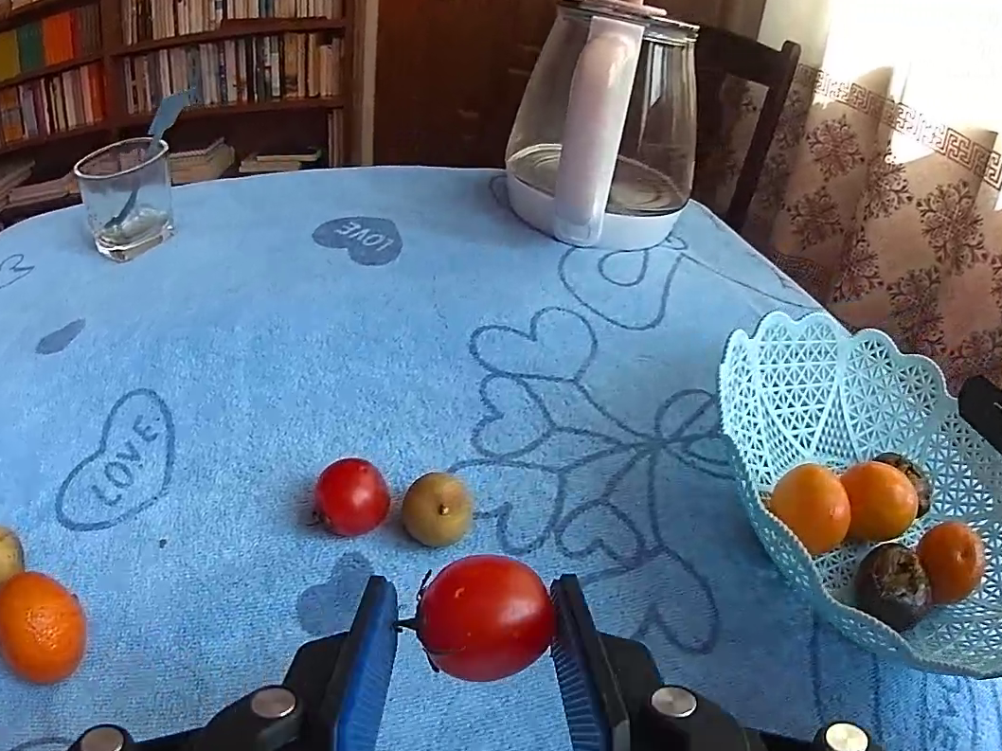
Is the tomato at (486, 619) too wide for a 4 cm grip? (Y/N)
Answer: N.
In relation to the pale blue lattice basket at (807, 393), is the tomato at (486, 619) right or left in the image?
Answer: Left.
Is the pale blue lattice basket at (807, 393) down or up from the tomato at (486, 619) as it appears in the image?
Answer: Up.
